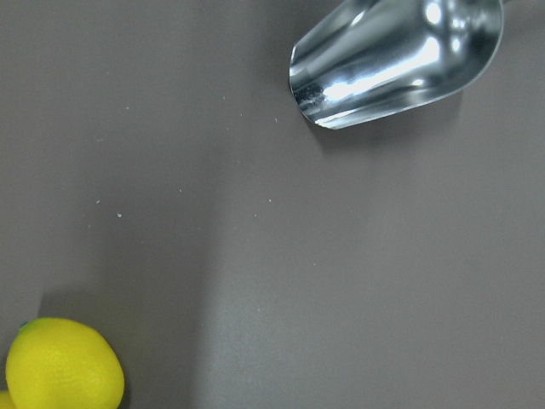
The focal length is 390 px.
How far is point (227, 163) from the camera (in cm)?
31.4
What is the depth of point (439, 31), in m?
0.289
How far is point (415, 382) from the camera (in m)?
0.327
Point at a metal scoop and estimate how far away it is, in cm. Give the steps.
Pixel: (379, 59)
Endpoints: (290, 64), (488, 64)
Span in the image = 488 - 290 = 198 px
Physical span: about 13.9 cm
Distance from the camera = focal length * physical span / span in the image = 390 * 13.9 / 198 = 27.4 cm
